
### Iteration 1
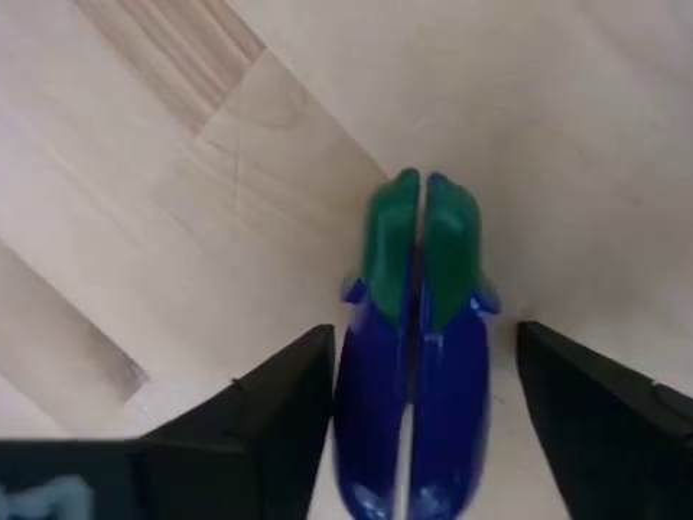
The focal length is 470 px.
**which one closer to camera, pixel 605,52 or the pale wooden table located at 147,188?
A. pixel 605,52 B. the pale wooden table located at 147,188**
A. pixel 605,52

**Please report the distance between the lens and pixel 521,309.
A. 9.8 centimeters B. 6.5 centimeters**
A. 9.8 centimeters

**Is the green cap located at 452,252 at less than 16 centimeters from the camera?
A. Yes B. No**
A. Yes


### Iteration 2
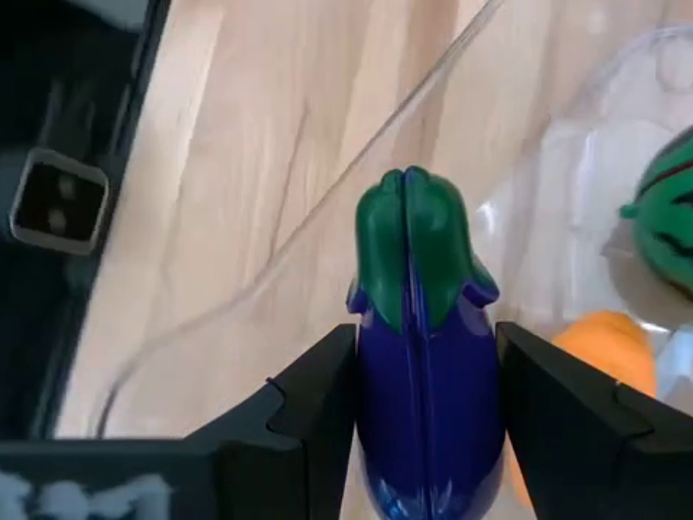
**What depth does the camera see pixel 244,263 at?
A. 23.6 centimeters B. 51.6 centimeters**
A. 23.6 centimeters

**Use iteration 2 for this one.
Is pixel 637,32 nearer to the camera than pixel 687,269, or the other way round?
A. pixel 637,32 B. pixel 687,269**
B. pixel 687,269

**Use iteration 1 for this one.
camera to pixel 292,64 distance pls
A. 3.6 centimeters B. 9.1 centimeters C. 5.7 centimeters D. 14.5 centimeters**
B. 9.1 centimeters

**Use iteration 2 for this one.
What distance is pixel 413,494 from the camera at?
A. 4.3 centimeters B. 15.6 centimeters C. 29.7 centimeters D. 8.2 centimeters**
D. 8.2 centimeters

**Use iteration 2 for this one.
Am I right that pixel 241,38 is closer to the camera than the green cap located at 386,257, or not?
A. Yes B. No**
B. No

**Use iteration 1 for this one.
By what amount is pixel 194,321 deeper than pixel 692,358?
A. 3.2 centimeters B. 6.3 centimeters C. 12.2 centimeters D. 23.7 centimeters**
A. 3.2 centimeters

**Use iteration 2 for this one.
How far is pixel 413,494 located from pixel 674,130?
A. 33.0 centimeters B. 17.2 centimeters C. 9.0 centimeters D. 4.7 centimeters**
B. 17.2 centimeters

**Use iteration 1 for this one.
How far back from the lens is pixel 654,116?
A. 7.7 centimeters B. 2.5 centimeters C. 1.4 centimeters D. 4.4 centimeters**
A. 7.7 centimeters

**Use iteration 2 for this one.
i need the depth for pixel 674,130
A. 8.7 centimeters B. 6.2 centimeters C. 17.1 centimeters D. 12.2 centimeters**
C. 17.1 centimeters

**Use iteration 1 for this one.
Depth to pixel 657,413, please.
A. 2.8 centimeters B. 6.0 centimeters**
B. 6.0 centimeters

